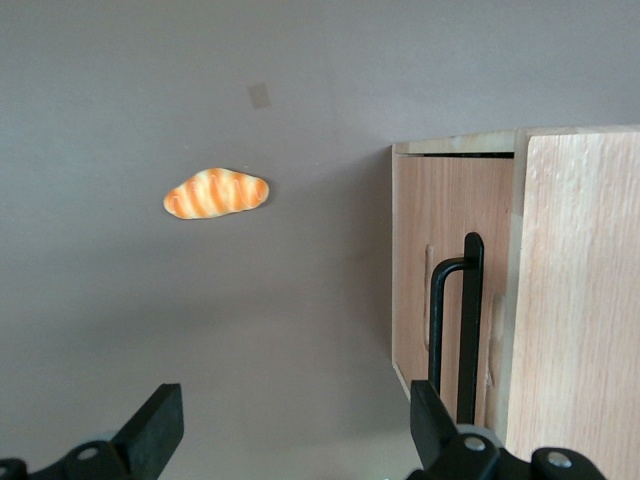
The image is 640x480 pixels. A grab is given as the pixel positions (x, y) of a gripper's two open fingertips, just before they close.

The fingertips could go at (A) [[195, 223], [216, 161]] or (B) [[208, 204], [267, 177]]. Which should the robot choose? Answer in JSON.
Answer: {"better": "A", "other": "finger_hits_object"}

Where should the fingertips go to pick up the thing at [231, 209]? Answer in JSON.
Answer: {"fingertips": [[209, 161], [225, 221]]}

